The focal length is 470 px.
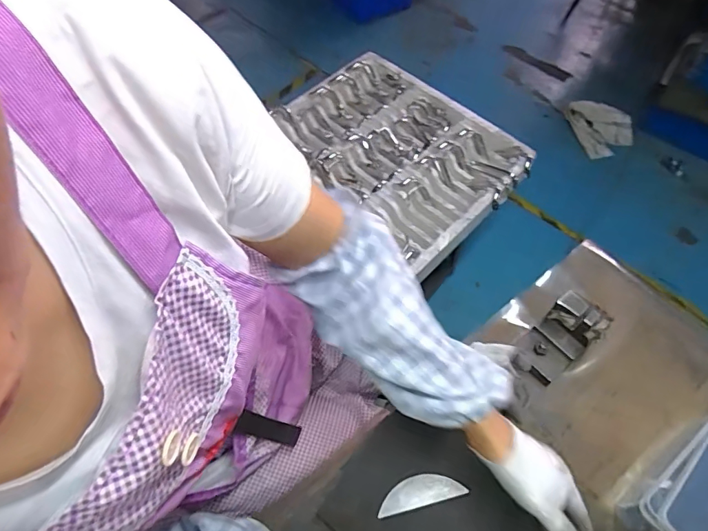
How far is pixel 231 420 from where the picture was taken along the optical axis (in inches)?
14.01

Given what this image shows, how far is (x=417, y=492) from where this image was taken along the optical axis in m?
0.522

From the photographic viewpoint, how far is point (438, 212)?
3.563 ft

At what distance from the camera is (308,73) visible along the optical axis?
2.259m

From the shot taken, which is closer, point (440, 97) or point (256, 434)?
point (256, 434)

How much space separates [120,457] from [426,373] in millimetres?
272

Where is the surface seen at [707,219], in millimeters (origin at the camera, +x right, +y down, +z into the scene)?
(1393, -180, 1832)

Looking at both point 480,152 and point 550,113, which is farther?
point 550,113

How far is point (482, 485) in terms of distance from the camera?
0.528m

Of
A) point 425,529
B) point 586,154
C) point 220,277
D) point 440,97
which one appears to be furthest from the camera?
point 586,154

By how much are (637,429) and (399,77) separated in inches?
40.21

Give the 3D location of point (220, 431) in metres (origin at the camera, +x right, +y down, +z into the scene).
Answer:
(-0.099, 0.124, 0.345)

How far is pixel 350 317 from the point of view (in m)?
0.450

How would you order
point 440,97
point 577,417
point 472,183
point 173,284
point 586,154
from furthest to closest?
point 586,154 → point 440,97 → point 472,183 → point 577,417 → point 173,284

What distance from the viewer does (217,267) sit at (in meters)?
0.295

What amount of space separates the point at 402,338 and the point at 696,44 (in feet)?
6.980

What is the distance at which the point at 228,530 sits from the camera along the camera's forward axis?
1.389ft

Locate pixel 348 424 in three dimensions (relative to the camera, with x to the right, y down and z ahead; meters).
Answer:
(-0.007, 0.223, 0.651)

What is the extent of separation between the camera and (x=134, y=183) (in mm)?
237

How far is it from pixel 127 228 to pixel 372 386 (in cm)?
53.9

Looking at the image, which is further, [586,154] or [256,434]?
[586,154]

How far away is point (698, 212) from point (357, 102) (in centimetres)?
152.6
